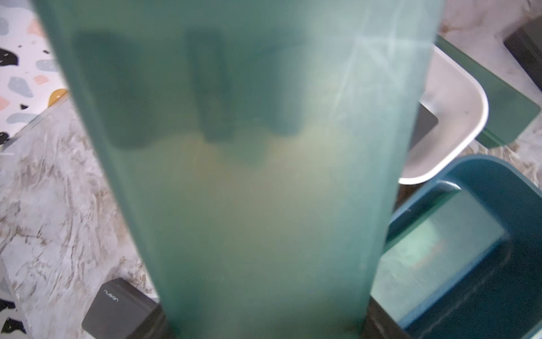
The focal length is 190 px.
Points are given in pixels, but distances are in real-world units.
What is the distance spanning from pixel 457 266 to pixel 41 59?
71.9cm

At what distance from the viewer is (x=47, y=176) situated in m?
0.349

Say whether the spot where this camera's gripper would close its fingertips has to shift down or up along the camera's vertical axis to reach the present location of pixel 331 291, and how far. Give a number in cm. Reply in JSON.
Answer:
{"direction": "up", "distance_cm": 1.7}

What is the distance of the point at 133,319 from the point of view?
27.2 cm

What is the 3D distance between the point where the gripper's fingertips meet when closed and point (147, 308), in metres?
0.287

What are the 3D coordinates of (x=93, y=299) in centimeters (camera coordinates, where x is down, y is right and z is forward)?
(18.6, -28.3, 30.6)

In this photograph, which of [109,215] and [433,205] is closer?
[433,205]

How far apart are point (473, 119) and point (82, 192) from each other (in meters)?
0.600

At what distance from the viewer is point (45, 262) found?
32.3 centimetres

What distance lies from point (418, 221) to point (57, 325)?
57.0cm

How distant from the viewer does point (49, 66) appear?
1.157 feet

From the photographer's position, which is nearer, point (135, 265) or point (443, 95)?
point (443, 95)

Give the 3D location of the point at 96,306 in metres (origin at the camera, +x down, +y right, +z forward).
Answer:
(0.179, -0.252, 0.278)

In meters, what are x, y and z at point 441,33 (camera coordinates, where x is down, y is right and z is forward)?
(-0.223, 0.290, 0.317)

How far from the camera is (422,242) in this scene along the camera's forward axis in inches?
9.70

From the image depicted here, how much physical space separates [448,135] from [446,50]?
126 mm

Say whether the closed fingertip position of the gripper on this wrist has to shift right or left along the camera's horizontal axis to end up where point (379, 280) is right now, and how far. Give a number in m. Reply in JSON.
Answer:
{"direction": "right", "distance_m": 0.143}

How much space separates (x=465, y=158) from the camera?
0.724ft

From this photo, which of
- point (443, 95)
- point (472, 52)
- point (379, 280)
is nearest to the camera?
point (379, 280)

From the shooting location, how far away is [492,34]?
30.8 centimetres

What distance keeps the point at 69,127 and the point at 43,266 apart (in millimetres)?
233

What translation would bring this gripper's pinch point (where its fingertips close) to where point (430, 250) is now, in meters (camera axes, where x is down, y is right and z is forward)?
(0.039, 0.210, 0.150)

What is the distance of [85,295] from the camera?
30.8 cm

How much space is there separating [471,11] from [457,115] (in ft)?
0.679

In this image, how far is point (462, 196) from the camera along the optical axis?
24.9 cm

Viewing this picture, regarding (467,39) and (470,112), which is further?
(467,39)

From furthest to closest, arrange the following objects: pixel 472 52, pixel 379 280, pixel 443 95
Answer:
pixel 472 52, pixel 443 95, pixel 379 280
